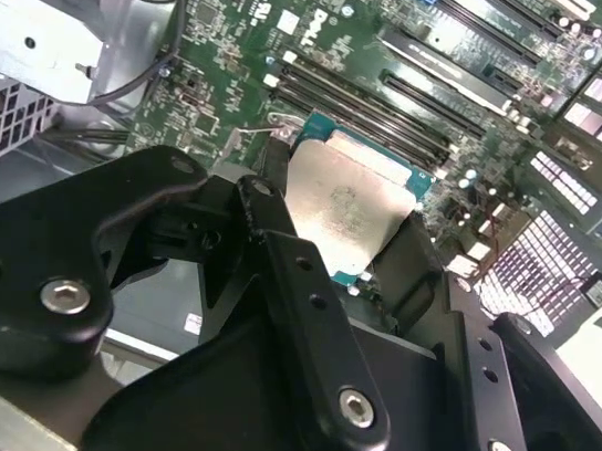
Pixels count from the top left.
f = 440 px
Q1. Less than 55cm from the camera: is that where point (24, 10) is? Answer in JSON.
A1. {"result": true}

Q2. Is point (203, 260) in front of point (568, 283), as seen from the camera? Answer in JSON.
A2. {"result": true}

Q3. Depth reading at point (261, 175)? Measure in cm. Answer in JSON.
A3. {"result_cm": 12.6}

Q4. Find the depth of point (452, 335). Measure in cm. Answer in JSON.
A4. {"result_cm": 9.6}

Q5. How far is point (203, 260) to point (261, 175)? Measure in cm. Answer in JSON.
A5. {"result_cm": 3.2}

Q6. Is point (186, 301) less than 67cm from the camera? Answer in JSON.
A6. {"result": true}

